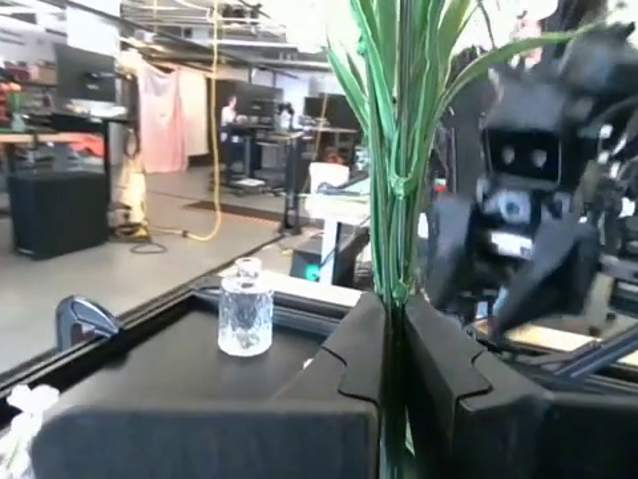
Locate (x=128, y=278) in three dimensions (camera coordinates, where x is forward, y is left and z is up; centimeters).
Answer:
(292.6, 124.6, -25.8)

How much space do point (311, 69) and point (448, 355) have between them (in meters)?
5.032

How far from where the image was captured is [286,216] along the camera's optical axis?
173.61 inches

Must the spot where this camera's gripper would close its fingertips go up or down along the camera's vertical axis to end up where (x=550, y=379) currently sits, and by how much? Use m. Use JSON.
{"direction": "down", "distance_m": 0.143}

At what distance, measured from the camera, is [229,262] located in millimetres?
3355

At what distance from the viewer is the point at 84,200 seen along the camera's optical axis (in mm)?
3379

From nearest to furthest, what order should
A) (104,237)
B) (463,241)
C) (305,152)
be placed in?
(463,241)
(104,237)
(305,152)

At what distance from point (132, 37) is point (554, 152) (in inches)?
212.85

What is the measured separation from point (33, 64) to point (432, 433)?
16.065 feet

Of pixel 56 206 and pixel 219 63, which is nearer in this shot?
pixel 56 206

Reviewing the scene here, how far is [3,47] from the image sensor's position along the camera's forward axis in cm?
386.3

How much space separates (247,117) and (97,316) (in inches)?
185.09

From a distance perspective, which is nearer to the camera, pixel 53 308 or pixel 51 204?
pixel 53 308

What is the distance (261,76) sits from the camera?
15.944 ft

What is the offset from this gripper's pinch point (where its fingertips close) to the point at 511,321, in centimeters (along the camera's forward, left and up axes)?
(10.4, -8.0, -2.2)

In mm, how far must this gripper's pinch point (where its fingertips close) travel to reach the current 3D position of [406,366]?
24

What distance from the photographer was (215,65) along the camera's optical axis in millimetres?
4861

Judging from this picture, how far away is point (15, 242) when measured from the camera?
10.553 feet

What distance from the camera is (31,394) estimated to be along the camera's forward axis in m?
0.318

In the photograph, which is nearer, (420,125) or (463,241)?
(420,125)

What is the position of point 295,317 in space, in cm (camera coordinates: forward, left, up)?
(59.3, 3.0, -10.6)

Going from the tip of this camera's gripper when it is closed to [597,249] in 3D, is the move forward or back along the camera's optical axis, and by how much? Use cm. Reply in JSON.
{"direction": "forward", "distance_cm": 11.4}

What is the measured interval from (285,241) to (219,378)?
11.337ft

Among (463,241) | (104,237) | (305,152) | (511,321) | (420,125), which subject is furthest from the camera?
(305,152)

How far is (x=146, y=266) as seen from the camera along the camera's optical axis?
3161mm

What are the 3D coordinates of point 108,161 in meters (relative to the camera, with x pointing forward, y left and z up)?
(3.839, 1.799, 0.669)

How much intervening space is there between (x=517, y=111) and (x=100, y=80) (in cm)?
425.3
